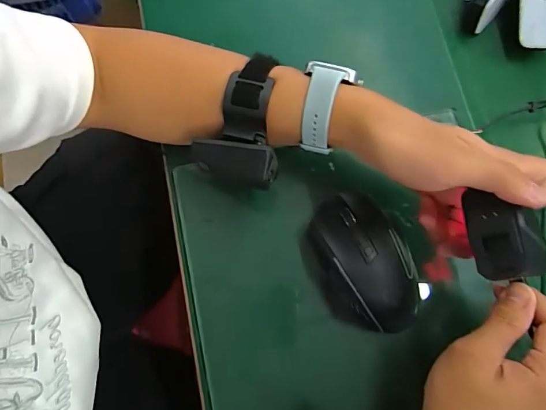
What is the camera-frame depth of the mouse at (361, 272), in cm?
33.0
